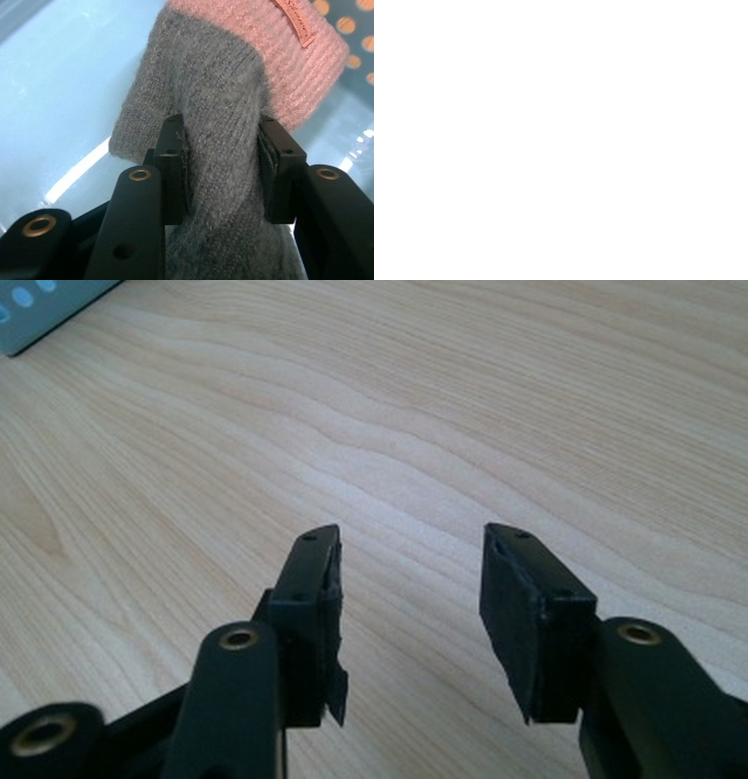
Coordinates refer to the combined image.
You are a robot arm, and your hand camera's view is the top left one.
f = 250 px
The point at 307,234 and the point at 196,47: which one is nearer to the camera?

point at 307,234

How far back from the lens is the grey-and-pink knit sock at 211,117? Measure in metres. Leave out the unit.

0.087

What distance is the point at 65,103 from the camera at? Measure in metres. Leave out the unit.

0.162

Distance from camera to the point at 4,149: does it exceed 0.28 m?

no

